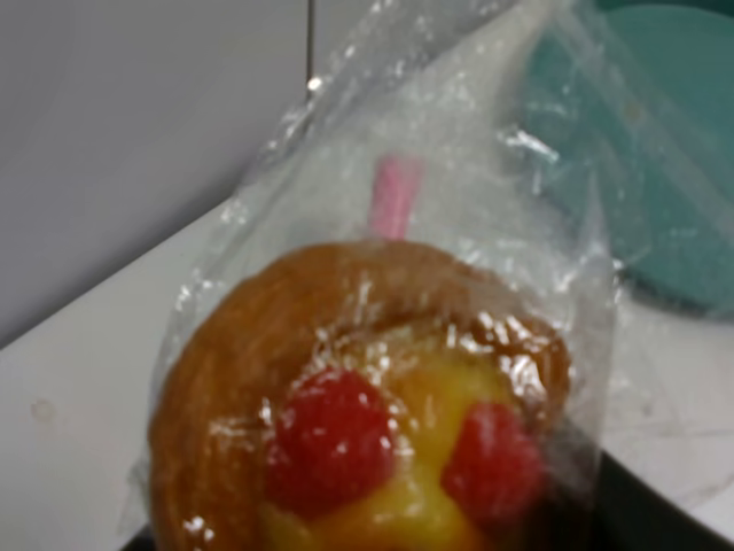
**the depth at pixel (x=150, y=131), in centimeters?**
From the viewpoint of this photo, pixel (x=150, y=131) is 31.3 centimeters away.

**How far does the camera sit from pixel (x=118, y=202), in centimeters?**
Measured from the camera, pixel (x=118, y=202) is 32.9 centimeters away.

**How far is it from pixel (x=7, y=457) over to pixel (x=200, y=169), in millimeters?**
The 3D distance between pixel (x=7, y=457) and pixel (x=200, y=169) comes to 161 millimeters.

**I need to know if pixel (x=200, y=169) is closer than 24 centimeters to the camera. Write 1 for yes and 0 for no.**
0

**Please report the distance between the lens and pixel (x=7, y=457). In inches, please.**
From the viewpoint of this photo, pixel (x=7, y=457) is 11.4 inches away.

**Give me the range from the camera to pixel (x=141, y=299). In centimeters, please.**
Seen from the camera, pixel (x=141, y=299) lies at a depth of 34.0 centimeters.

